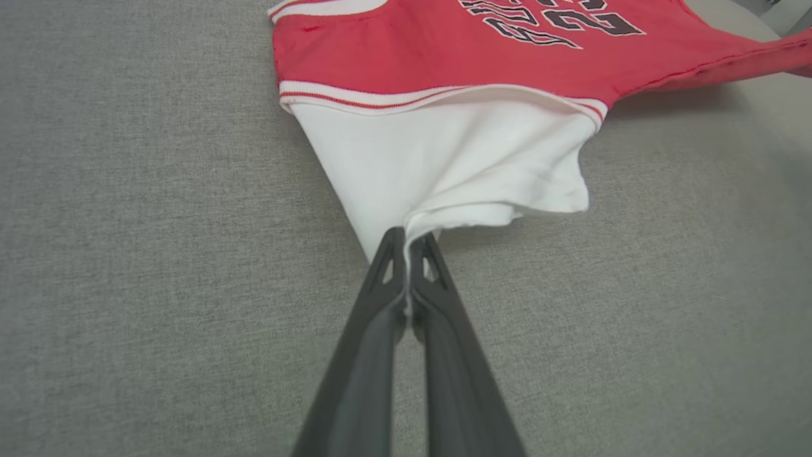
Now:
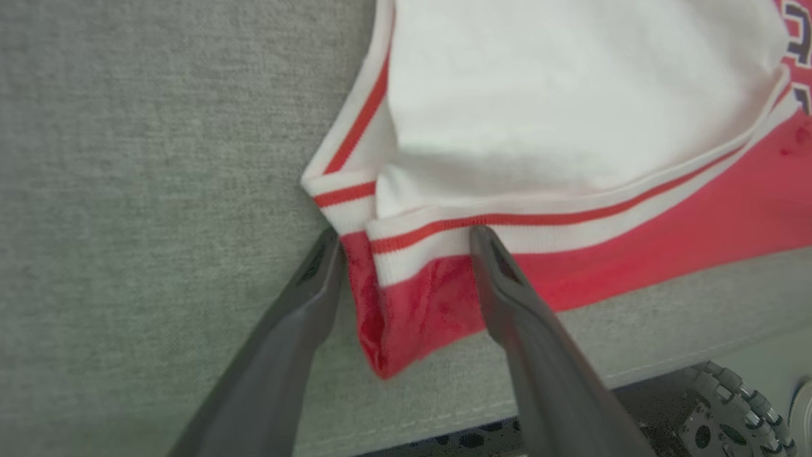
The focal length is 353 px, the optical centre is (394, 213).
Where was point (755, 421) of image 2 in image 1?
out of view
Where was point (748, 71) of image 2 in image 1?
[654, 289]
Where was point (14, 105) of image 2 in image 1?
[247, 428]
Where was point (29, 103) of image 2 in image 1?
[255, 425]
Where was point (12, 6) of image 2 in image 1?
[243, 367]
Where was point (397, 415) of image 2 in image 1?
out of view
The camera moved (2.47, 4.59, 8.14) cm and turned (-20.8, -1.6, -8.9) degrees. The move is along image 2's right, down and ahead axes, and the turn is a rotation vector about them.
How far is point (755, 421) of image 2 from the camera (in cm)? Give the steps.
Same point in image 1: out of view, so can't triangulate
Estimated depth ≈ 35.3 cm
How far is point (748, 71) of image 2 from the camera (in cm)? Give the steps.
Same point in image 1: (654, 289)
Lens distortion: too large to triangulate
Estimated depth ≈ 12.3 cm
